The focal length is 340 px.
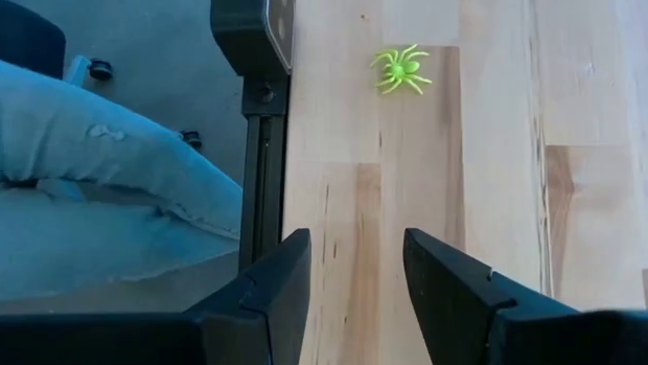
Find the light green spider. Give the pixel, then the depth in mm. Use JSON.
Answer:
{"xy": [402, 69], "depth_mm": 187}

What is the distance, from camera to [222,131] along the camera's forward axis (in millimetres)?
1138

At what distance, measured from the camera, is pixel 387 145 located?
184 mm

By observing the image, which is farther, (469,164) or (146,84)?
(146,84)

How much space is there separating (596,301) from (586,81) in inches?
4.62

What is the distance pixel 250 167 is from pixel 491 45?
0.499 feet

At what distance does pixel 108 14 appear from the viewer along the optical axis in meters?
1.247

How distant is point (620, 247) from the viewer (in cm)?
16.8

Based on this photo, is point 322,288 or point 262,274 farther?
point 322,288

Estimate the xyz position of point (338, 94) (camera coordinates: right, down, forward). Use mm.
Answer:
(8, -49, 191)

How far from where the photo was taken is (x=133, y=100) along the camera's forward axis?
3.874 ft

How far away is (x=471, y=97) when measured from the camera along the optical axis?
0.185 m

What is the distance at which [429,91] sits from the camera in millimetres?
187

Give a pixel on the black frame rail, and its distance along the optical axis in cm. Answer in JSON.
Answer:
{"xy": [259, 174], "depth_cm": 18.8}

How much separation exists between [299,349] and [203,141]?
113.7cm

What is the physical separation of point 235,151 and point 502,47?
101.2cm

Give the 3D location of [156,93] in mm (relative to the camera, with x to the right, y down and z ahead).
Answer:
(-578, -306, 1179)

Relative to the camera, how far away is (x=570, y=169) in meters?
0.176

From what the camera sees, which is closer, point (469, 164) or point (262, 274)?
point (262, 274)
